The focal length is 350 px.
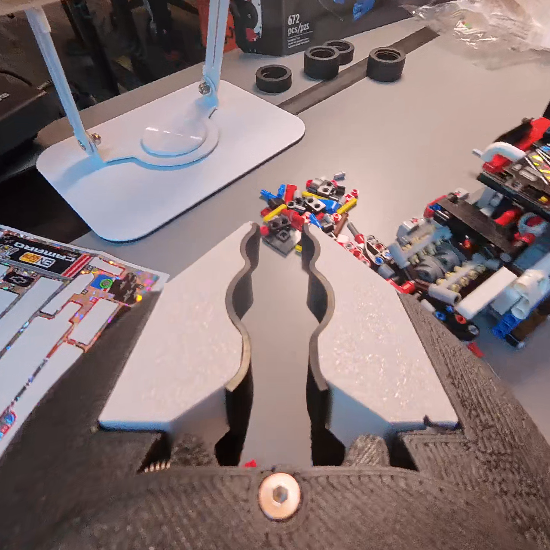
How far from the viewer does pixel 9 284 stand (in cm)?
24.7

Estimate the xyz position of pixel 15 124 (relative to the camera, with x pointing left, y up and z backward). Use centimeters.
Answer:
(22.5, 13.2, -30.1)

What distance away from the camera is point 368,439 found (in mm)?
62

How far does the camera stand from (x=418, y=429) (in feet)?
0.210

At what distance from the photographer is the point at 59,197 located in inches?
11.87

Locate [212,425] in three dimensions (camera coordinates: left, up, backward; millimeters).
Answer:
(13, -30, -72)

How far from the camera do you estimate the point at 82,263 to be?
0.838 ft

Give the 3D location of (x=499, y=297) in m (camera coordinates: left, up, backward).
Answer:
(-0.131, -0.012, -0.198)

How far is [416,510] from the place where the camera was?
5.0cm

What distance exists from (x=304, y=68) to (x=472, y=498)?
18.21 inches

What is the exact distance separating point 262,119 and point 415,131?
0.156 metres

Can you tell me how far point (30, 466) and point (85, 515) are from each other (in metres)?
0.017

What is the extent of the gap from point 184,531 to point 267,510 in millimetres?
12

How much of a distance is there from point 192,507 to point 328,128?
359 mm

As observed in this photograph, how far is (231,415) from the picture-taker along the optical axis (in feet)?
0.255

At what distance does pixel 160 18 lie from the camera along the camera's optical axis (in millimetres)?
1834
